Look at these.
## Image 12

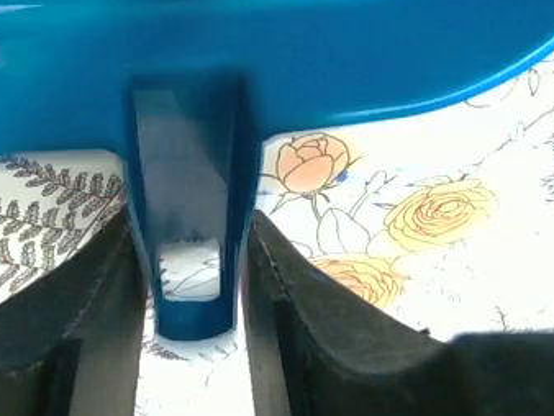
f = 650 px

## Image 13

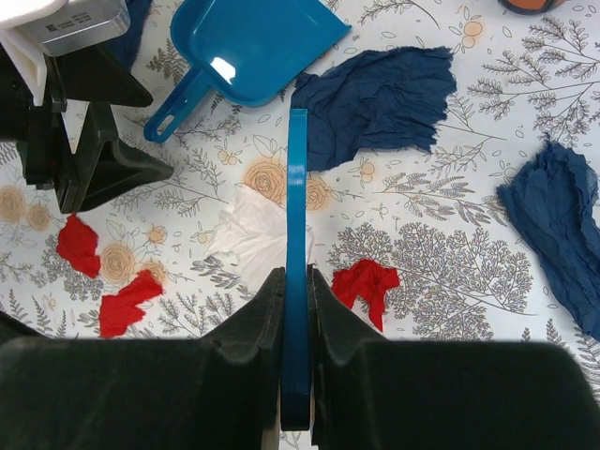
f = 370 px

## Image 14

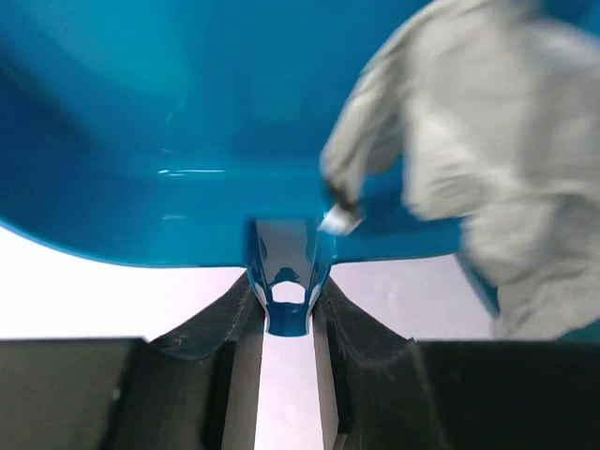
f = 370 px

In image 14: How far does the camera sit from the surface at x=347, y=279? ~32 cm.
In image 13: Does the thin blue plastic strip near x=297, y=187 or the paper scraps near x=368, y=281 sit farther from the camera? The paper scraps.
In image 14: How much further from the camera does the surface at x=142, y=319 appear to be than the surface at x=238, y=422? ~20 cm.
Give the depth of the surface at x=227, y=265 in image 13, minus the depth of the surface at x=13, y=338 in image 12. 26 cm.
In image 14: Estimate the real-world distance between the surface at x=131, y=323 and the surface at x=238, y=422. ~23 cm.
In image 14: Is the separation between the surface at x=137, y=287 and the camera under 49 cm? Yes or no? Yes.
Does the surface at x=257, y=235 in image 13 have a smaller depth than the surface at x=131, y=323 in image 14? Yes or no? No.
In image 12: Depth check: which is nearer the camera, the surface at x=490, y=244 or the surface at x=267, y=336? The surface at x=267, y=336.
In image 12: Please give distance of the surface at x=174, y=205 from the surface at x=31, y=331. ~4 cm.
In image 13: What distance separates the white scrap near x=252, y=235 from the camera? ~32 cm.
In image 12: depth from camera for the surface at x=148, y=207 ~11 cm.
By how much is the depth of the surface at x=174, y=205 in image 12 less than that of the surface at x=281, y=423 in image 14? 16 cm.
